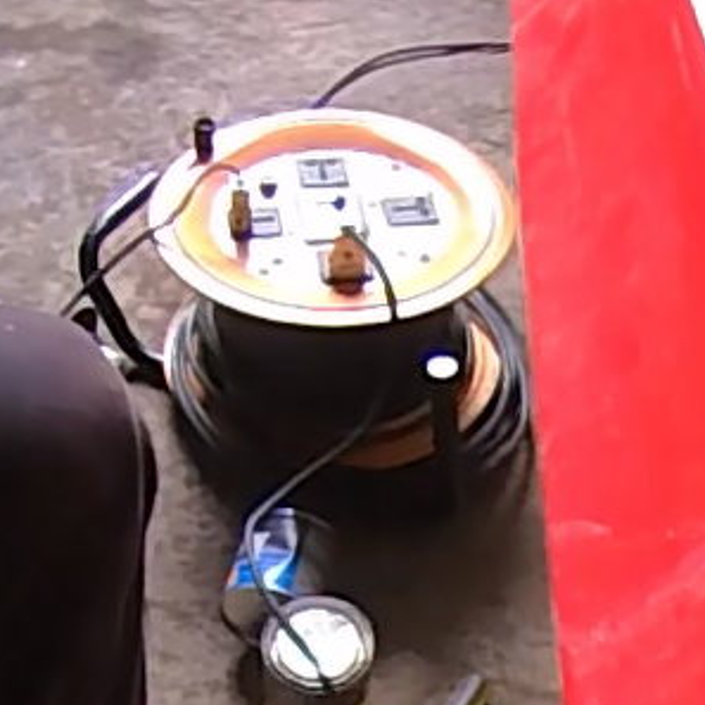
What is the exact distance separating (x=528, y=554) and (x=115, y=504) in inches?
23.16

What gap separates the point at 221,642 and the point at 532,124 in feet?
1.835

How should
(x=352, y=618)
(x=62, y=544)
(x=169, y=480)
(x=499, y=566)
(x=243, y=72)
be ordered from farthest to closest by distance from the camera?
(x=243, y=72) → (x=169, y=480) → (x=499, y=566) → (x=352, y=618) → (x=62, y=544)

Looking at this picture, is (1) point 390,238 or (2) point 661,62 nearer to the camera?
(2) point 661,62

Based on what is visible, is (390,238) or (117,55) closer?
(390,238)

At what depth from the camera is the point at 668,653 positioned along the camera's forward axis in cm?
34.6

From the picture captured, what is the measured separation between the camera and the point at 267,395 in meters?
1.090

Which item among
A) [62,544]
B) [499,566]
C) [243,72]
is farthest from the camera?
[243,72]

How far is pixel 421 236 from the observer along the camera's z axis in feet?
3.484

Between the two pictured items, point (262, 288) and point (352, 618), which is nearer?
point (352, 618)

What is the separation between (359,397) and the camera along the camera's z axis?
3.496 feet

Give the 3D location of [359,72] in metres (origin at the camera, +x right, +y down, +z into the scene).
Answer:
(0.009, -0.345, 1.620)

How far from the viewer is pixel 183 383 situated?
1.135m

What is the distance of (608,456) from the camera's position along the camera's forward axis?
0.404 m

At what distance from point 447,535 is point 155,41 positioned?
0.925 metres

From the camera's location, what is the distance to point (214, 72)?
1.631m

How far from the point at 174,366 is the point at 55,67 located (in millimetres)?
666

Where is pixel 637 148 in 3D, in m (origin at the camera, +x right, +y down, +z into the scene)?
(0.099, -0.071, 0.460)

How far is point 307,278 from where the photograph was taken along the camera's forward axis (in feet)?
3.382

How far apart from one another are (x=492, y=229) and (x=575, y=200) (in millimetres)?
562

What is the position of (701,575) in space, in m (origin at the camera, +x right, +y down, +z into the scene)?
(0.089, 0.057, 0.345)

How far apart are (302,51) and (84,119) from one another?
11.84 inches

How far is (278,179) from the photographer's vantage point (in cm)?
112.0
